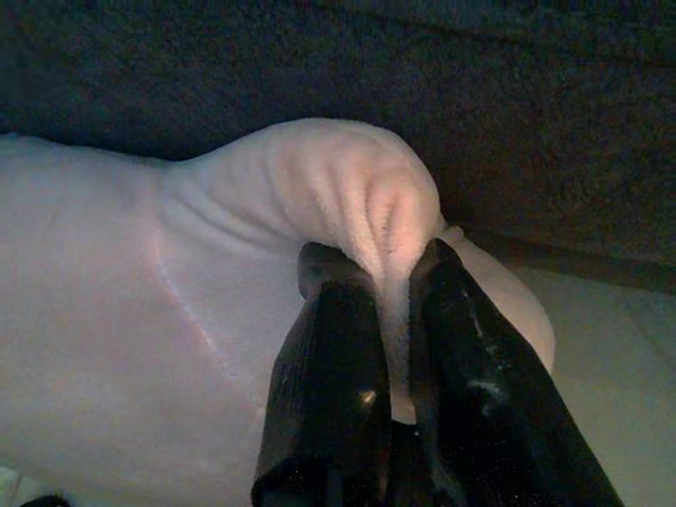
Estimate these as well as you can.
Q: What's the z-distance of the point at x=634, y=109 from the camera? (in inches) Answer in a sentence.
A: The depth of the point at x=634, y=109 is 3.3 inches.
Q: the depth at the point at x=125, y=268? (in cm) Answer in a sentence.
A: The camera sees the point at x=125, y=268 at a depth of 12.0 centimeters.
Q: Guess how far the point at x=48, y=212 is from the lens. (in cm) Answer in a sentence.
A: Looking through the camera, the point at x=48, y=212 is about 12.6 centimeters away.
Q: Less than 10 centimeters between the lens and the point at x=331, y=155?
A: yes
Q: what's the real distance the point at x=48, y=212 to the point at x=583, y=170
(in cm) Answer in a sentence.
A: A straight line from the point at x=48, y=212 to the point at x=583, y=170 would be 14.7 centimeters long.
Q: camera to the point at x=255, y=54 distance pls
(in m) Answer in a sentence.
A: From where the picture was taken, the point at x=255, y=54 is about 0.088 meters away.
